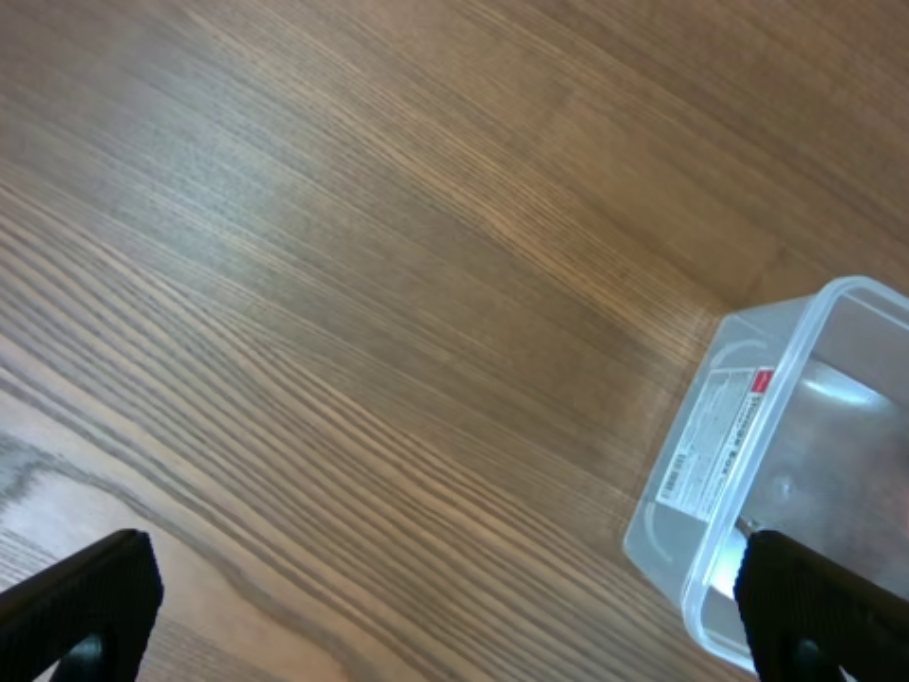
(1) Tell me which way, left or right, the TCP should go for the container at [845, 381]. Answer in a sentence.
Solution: Horizontally, the container at [845, 381] is offset from the gripper to the right.
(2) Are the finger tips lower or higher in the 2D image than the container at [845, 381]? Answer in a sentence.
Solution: In the 2D image, the finger tips appear lower than the container at [845, 381].
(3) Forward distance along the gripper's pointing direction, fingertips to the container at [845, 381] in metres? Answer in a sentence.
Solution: The fingertips would come level with the container at [845, 381] after a forward move of 0.26 m.
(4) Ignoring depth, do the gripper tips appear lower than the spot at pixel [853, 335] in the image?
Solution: Yes.
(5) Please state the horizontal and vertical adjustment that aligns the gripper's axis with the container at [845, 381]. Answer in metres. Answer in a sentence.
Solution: To line the gripper up with the container at [845, 381] in its own frame, it should move 0.24 m right and 0.12 m down.
